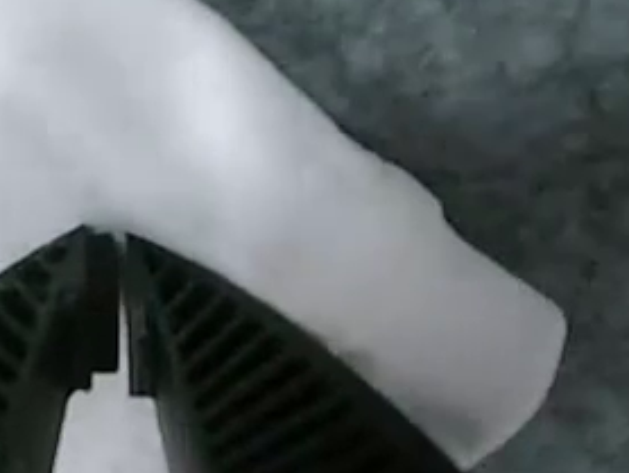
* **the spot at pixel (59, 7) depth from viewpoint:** 9.7 centimeters
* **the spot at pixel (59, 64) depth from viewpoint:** 10.0 centimeters
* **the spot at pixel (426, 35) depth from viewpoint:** 9.9 centimeters
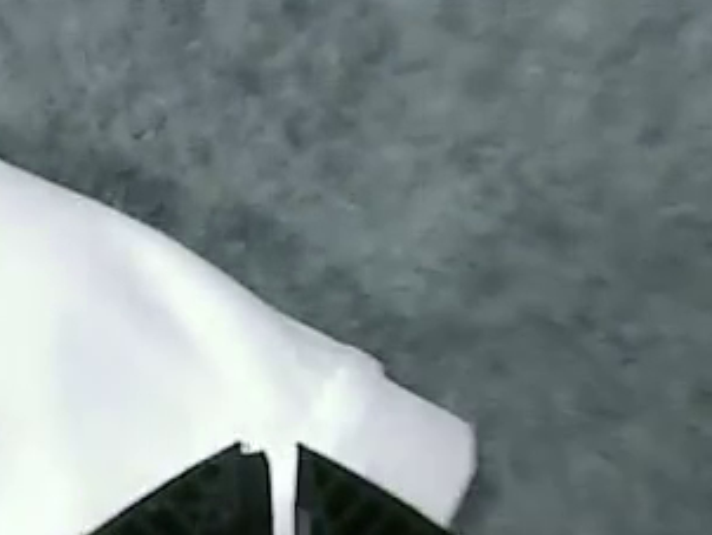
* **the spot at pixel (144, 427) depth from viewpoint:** 15.9 centimeters
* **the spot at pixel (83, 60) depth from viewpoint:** 14.7 centimeters
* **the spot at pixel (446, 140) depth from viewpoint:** 15.4 centimeters
